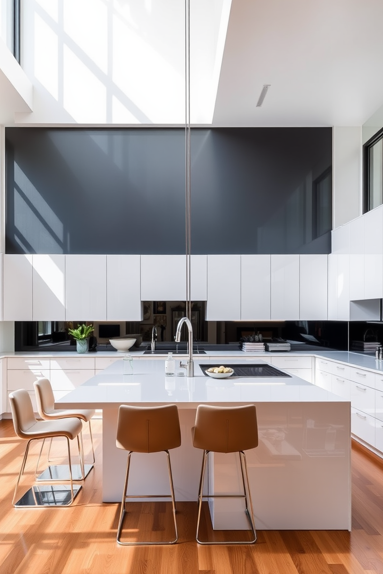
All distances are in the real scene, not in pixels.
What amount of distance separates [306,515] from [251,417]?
79 cm

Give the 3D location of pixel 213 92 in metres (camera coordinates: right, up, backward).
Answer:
(0.27, 2.43, -5.73)

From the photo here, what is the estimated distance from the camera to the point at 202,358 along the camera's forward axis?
5655mm

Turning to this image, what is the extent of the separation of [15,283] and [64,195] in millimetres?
1387

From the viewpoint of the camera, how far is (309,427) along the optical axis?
9.39ft

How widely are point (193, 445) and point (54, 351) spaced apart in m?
3.82

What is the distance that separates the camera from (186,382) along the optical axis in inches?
135

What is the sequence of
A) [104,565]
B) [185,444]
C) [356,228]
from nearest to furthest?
[104,565] → [185,444] → [356,228]

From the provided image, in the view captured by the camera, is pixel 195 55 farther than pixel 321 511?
Yes

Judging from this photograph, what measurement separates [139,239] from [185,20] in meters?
2.85

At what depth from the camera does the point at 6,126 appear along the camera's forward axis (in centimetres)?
631

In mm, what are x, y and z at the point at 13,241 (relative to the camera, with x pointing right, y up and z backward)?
(-2446, 629, -6268)

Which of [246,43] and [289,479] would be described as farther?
[246,43]

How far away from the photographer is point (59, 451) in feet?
14.7

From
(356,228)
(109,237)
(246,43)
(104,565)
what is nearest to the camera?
(104,565)

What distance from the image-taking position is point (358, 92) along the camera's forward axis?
5.18m

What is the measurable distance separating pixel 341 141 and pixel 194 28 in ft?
8.20

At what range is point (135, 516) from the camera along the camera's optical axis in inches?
121

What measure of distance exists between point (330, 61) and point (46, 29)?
3.85 m

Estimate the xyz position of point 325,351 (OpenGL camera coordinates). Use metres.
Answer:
(1.78, -0.86, -6.07)

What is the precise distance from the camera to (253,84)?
496 centimetres

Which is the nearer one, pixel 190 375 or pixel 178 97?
pixel 190 375

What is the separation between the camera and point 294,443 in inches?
112
